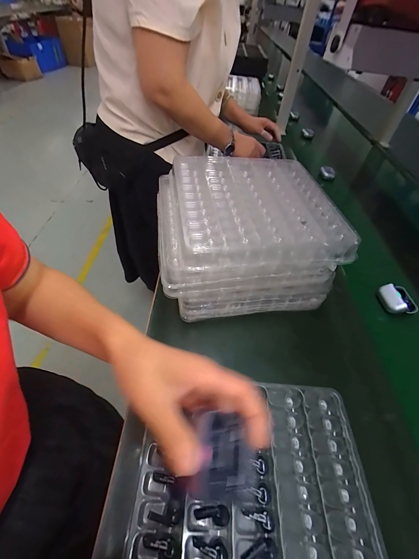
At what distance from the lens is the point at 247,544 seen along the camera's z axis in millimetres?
247

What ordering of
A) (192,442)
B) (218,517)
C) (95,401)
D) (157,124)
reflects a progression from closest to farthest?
1. (192,442)
2. (218,517)
3. (95,401)
4. (157,124)

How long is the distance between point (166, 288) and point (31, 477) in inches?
11.05

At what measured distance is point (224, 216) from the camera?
37.8cm

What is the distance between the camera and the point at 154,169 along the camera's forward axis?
27.73 inches

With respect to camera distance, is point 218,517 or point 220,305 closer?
point 218,517

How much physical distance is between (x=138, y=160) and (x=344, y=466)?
0.77 meters

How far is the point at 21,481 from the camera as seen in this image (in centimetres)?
29.4

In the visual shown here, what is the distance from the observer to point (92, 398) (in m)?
0.43

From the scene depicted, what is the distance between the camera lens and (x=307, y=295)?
0.42m

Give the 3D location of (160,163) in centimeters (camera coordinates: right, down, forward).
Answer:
(-13.8, -32.7, 70.4)

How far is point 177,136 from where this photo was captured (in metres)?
0.67

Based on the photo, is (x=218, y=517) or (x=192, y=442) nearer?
(x=192, y=442)

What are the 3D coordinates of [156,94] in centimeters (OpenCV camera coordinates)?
(-11.4, -39.6, 53.3)

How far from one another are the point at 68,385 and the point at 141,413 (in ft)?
0.96

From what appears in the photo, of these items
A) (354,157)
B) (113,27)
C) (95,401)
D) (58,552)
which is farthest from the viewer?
(354,157)

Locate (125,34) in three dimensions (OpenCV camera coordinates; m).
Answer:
(-0.170, -0.496, 0.503)

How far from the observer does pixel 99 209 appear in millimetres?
2186

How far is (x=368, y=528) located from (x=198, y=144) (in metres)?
0.85

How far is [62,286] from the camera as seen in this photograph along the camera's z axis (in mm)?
320

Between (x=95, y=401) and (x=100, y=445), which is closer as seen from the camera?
(x=100, y=445)

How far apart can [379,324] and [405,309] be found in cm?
5.2

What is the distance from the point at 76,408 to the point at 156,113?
64.6 cm
